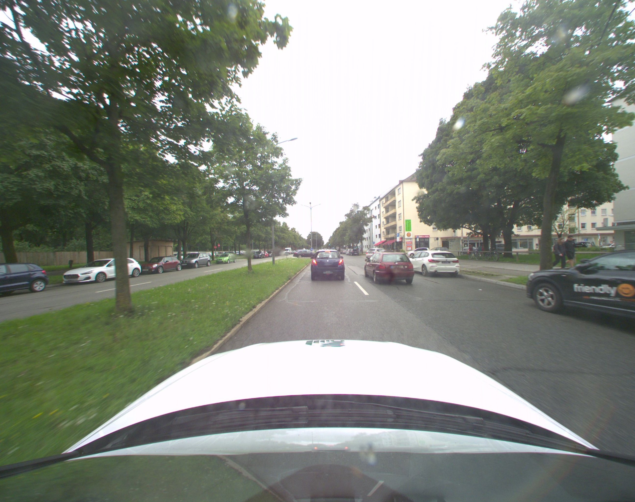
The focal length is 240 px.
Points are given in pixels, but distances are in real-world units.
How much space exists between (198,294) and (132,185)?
11.0 ft

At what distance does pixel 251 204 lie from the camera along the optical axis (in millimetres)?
12635

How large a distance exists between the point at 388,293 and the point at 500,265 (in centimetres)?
1271

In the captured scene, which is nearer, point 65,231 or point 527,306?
point 527,306

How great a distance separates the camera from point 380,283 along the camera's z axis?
981 cm

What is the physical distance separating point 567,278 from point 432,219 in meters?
23.0

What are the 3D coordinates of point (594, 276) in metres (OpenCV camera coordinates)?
(5.47, 0.54, 4.78)

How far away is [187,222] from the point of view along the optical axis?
28.7 meters

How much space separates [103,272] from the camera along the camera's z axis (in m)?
14.9

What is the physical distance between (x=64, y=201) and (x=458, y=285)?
23.0 meters

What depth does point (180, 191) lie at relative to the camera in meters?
5.75

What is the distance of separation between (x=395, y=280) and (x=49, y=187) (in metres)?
17.0

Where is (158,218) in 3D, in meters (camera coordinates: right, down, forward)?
(-14.88, -2.78, 21.61)

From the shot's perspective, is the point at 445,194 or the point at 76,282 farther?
the point at 445,194

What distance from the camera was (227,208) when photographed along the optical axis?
13889 mm

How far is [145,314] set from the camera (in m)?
4.59

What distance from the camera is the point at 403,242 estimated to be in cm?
4965

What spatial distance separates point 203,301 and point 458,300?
23.5ft

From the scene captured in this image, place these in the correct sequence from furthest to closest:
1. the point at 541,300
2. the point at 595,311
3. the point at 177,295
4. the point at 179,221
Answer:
the point at 179,221, the point at 177,295, the point at 541,300, the point at 595,311

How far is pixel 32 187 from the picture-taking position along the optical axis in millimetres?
11445

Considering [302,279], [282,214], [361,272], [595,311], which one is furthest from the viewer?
[361,272]

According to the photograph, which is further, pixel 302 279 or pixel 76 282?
pixel 76 282

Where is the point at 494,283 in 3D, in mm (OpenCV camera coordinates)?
(7535, 1458, 10356)
